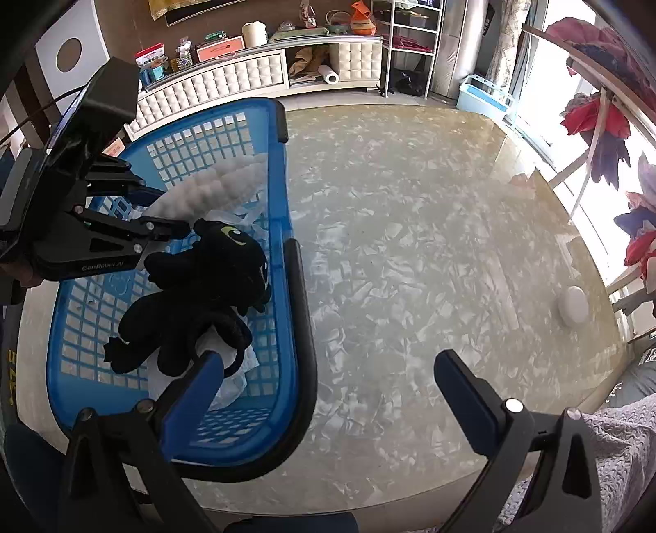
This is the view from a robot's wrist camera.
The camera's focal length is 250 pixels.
**Question:** What's the depth to the glossy marbled table located at (x=410, y=246) in mm? Roughly is fine.
**Answer:** That's 257 millimeters.

**Question:** What is the distance between the camera and the surface at (x=532, y=330) in mm? Roughly is fine.
**Answer:** Roughly 207 millimeters.

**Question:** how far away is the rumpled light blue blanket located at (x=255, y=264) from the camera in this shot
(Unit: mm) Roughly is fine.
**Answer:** I can't answer that: there isn't a rumpled light blue blanket in the photo.

**Question:** Now find how far the surface at (x=524, y=233) is from the surface at (x=135, y=334). (Unit: mm) Roughly is fine.
**Answer:** approx 430 millimeters

**Question:** What's the depth of the basket located at (x=279, y=254) in this frame in mm? Roughly is fine.
**Answer:** 102 millimeters or so.

**Question:** Depth to the plush located at (x=205, y=287), please. (Unit: mm) Roughly is fine.
**Answer:** That's 158 millimeters.

